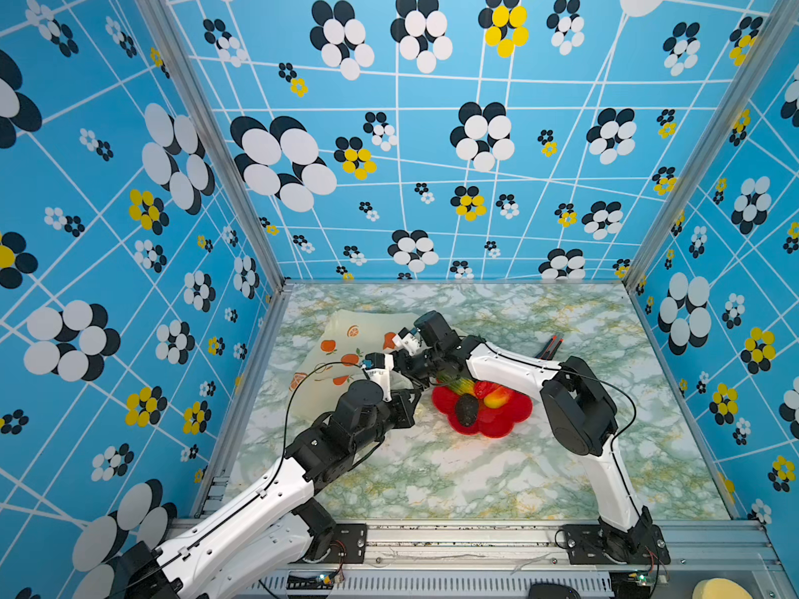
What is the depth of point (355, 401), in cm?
56.2
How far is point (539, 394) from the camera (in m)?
0.552
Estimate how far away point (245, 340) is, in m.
1.096
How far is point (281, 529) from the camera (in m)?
0.611
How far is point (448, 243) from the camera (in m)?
1.166
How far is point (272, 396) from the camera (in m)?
0.972
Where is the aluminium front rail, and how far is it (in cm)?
(368, 550), 75.7 cm
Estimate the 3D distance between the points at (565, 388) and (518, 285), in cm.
71.8
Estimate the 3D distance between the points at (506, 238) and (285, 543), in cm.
93.6
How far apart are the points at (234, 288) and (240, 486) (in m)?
0.515
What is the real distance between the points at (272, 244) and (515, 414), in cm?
88.1
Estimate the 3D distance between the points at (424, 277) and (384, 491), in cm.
69.1
